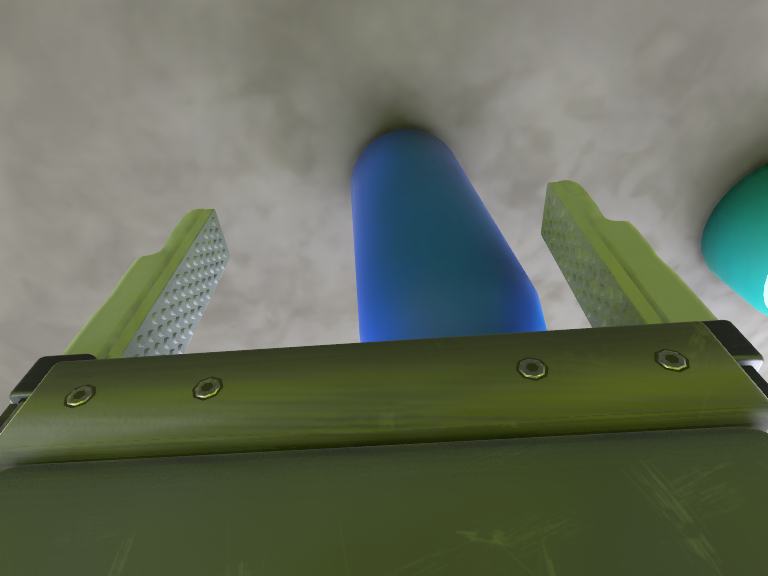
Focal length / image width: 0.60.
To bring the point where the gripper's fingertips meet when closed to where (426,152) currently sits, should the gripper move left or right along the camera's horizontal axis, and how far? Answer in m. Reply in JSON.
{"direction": "right", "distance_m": 0.023}

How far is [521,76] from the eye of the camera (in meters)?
0.271

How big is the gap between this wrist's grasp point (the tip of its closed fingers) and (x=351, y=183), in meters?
0.128

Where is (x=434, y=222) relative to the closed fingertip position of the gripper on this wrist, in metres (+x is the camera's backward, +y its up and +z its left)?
(-0.016, 0.002, -0.020)

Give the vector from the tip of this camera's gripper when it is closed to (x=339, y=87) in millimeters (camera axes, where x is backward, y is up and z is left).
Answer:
(-104, 91, 24)

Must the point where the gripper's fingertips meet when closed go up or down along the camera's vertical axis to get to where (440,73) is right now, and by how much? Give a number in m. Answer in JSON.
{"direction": "up", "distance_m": 0.099}

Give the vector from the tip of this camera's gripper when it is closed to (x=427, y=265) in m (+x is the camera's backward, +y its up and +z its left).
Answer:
(0.005, -0.016, -0.016)

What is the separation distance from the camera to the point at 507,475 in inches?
2.23

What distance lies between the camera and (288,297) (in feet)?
1.135

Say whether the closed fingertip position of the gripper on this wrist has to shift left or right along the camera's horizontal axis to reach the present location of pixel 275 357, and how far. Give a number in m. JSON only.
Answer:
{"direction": "left", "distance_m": 0.017}

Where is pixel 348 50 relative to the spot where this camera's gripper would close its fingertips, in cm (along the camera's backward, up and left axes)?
(-9.4, 10.7, 1.8)

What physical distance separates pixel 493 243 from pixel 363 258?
0.054 metres

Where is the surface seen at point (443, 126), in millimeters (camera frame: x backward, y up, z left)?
(-284, 98, -36)

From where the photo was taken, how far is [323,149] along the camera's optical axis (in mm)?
286

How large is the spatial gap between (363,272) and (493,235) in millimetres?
53

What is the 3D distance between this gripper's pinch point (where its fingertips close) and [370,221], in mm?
46

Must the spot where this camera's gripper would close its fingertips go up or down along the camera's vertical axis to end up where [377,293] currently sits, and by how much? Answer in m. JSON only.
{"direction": "down", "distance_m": 0.025}

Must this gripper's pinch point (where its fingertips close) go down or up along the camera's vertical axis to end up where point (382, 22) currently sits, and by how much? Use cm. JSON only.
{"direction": "up", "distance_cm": 11.8}

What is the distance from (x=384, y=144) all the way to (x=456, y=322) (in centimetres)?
15.5

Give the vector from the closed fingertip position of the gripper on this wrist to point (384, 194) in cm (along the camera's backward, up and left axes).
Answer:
(-5.3, 2.0, -0.1)
